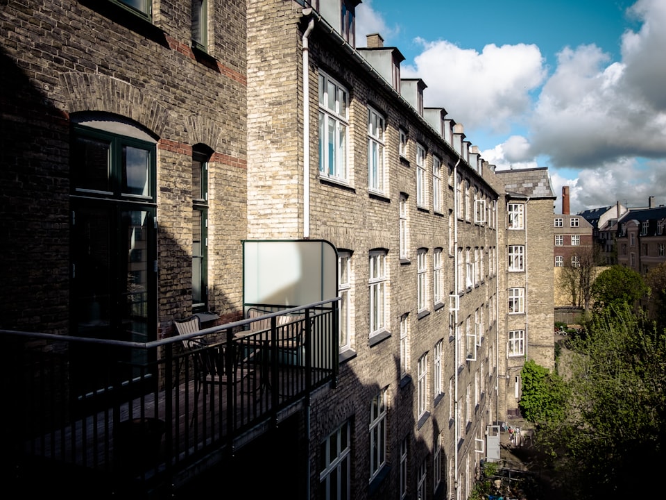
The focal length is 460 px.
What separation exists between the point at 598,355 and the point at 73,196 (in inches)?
792

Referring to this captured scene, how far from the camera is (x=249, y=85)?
784 centimetres

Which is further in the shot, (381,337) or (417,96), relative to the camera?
(417,96)

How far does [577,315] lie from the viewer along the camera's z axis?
53756 millimetres

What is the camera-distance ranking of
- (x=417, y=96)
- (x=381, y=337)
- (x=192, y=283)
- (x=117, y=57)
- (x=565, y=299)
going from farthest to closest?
(x=565, y=299), (x=417, y=96), (x=381, y=337), (x=192, y=283), (x=117, y=57)

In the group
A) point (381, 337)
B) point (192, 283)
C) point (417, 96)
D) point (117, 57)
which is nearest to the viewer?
point (117, 57)

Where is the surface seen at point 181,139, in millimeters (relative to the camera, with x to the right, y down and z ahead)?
(-2101, -1524, 6396)

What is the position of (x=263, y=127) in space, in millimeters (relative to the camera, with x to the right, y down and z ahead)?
(-1151, -2040, 7712)

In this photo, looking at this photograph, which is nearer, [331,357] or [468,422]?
[331,357]

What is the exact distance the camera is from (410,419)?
519 inches

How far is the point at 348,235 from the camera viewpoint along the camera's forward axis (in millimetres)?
9139

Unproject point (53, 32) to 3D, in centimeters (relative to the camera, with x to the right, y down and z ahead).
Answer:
(-291, -227, 478)

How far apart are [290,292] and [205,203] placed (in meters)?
1.93

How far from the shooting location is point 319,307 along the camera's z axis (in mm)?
6552

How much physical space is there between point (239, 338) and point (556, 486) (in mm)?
24309

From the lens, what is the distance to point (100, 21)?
530 centimetres

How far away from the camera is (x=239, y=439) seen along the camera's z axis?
4715 millimetres

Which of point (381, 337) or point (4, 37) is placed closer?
point (4, 37)

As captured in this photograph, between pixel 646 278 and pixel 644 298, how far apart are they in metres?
2.29

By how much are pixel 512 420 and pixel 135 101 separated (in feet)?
112

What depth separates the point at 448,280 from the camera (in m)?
17.3

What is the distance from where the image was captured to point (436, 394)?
16038mm

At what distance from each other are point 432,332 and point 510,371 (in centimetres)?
2121
